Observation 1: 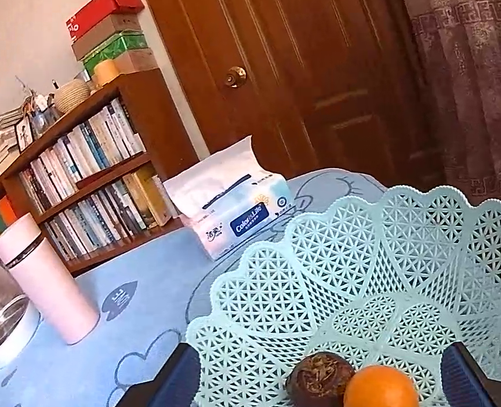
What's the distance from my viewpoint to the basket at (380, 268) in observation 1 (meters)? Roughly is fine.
0.25
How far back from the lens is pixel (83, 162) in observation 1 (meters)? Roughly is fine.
1.26
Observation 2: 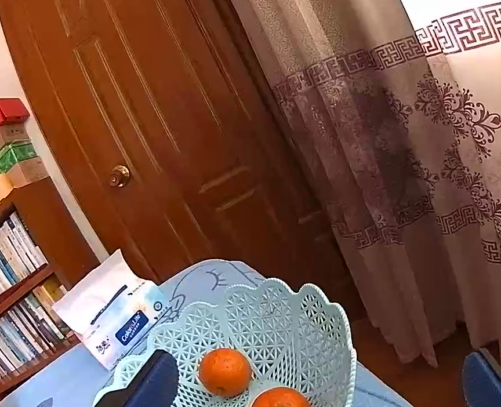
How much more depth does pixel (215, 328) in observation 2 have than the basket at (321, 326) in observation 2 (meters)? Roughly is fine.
0.07
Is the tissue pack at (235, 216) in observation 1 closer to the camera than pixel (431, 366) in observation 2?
yes
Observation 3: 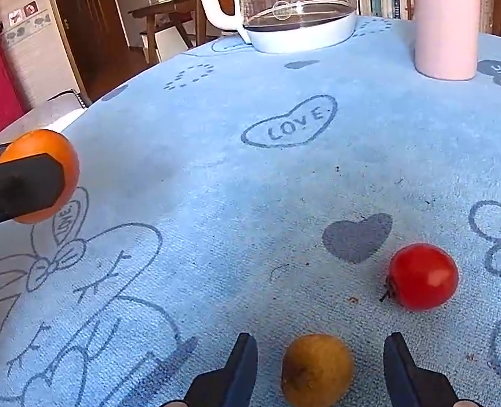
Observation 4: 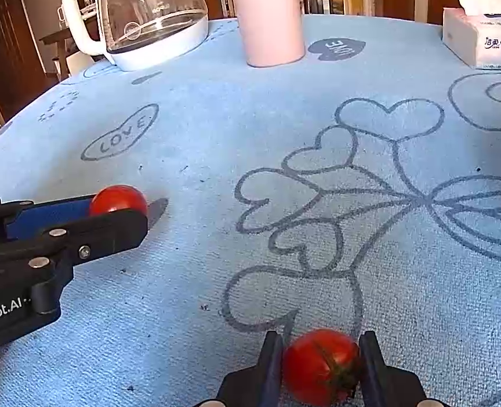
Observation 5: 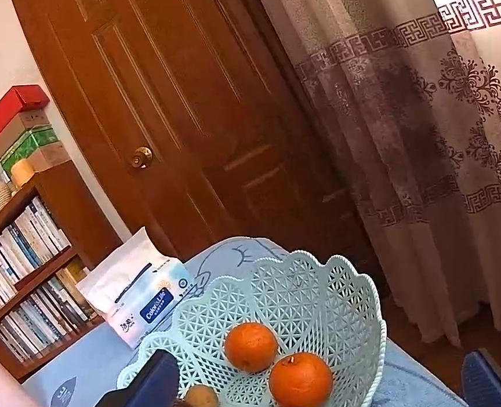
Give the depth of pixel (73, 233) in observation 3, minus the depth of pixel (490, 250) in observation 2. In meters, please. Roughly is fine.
-0.31
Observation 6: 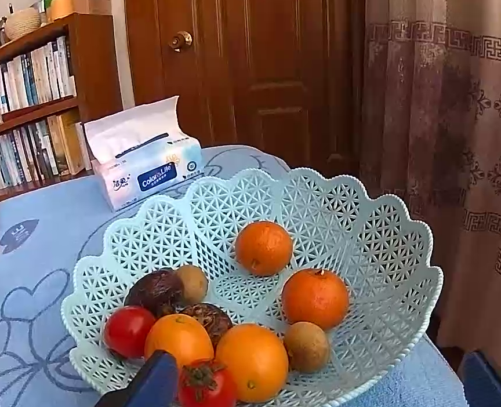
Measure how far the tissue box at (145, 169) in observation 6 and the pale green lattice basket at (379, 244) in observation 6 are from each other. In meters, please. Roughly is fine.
0.28
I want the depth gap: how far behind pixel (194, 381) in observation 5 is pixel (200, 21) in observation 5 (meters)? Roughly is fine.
0.82
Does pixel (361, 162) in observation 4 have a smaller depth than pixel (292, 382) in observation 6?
no
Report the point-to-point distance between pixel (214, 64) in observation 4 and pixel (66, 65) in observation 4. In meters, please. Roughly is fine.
3.03
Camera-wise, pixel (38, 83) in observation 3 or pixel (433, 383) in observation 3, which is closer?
pixel (433, 383) in observation 3
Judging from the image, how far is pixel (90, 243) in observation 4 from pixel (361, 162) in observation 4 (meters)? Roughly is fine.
0.15
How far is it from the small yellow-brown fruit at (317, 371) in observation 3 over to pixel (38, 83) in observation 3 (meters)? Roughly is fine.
3.89
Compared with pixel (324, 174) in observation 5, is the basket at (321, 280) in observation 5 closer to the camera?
yes
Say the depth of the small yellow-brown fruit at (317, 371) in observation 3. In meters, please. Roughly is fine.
0.10
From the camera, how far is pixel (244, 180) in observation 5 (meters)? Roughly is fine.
1.23
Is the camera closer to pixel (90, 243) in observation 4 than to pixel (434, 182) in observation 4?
yes
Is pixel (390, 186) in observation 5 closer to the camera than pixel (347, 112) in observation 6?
yes
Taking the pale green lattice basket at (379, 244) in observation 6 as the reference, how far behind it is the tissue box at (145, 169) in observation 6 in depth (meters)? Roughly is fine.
0.18
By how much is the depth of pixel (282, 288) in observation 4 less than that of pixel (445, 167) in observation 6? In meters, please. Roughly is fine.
0.58
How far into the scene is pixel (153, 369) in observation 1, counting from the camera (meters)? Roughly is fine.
0.28
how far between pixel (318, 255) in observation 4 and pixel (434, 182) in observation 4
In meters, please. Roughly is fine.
0.08
